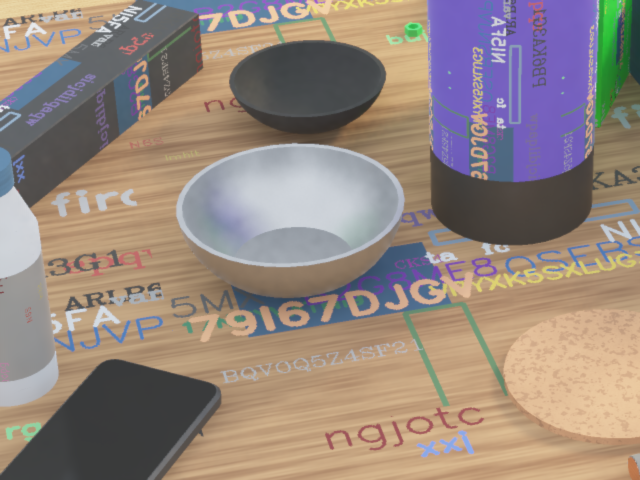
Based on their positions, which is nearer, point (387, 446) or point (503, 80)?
point (387, 446)

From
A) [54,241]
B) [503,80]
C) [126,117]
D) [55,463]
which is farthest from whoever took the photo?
[126,117]

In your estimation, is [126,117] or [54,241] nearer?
[54,241]

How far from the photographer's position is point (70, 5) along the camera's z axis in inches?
109.71

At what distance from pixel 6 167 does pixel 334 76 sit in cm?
33.8

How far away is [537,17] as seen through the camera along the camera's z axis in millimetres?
1058

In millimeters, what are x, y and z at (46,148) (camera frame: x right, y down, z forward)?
(-151, -51, 1182)

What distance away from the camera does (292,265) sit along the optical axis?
105.4cm

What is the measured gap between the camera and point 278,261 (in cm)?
112.2

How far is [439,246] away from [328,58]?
0.626ft

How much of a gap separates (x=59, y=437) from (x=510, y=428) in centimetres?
21.2

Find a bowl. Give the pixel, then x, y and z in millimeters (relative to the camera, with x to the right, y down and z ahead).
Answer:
(291, 218), at (-15, -12, 1150)

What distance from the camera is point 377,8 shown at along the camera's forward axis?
136.5cm

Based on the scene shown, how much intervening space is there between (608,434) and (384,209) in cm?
19.7

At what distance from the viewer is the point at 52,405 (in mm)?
1034

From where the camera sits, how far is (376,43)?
1.326 meters

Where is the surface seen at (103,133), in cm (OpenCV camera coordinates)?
(-12.5, -6.1, 122.9)

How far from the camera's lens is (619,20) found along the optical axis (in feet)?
4.031
